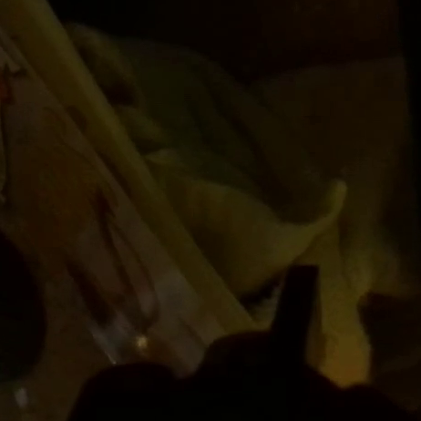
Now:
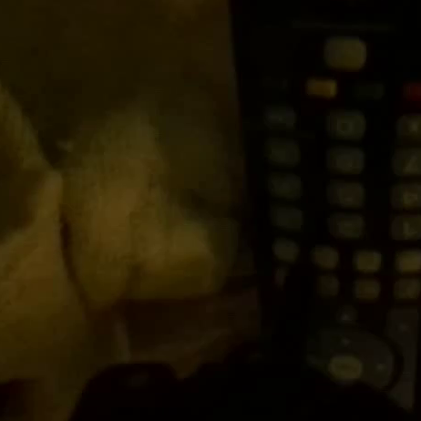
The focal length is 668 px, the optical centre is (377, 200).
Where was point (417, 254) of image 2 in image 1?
moved
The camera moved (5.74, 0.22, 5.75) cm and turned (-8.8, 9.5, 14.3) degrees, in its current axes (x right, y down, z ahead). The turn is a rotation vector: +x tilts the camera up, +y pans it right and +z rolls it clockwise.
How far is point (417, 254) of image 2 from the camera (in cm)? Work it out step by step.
Same point in image 1: it moved, so can't triangulate
Depth ≈ 15.6 cm
